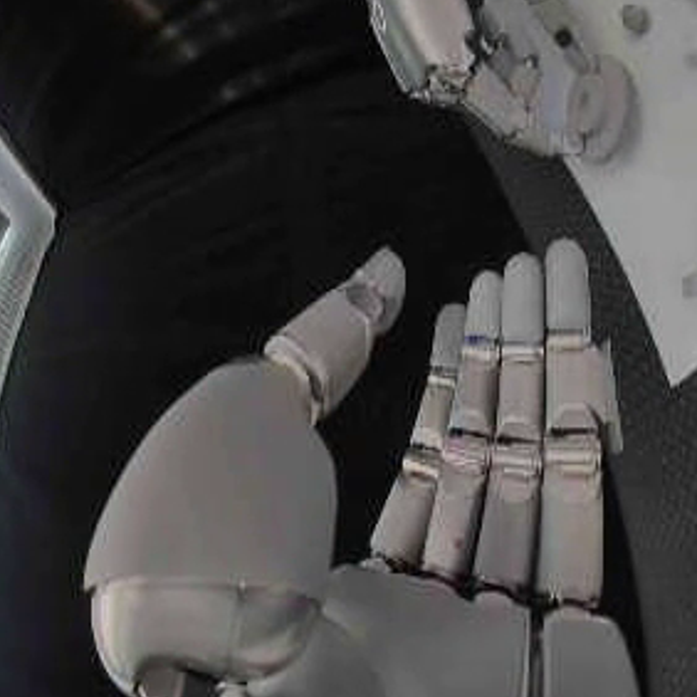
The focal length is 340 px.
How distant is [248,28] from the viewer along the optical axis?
1013 millimetres

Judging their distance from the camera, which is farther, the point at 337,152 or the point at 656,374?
the point at 337,152

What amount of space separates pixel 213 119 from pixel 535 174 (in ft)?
4.445

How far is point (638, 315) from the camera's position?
0.206m

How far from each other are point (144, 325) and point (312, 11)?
1043 mm

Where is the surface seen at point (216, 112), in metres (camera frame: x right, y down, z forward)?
(-0.548, -0.796, 1.232)

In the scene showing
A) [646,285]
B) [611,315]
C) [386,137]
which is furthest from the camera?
[386,137]

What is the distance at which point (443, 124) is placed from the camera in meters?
0.971

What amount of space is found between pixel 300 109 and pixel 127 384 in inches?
38.03

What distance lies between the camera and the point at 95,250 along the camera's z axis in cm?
110.7

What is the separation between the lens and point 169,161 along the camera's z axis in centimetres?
122.9

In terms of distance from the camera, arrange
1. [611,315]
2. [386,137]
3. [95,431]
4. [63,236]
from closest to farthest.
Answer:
[611,315]
[95,431]
[386,137]
[63,236]

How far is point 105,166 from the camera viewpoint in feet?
4.061

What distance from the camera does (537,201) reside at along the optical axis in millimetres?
341

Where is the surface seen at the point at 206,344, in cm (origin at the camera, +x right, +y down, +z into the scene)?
(-34.7, -1.0, 78.6)

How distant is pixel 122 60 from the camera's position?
0.942 m

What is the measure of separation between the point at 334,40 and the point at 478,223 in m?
0.861

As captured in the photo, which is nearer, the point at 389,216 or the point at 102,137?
the point at 389,216

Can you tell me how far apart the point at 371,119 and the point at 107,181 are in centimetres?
123.4

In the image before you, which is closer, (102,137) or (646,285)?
(646,285)

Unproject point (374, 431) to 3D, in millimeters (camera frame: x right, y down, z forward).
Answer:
(46, 117, 590)

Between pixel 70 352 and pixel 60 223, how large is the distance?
804 millimetres

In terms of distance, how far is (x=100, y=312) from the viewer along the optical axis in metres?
0.942
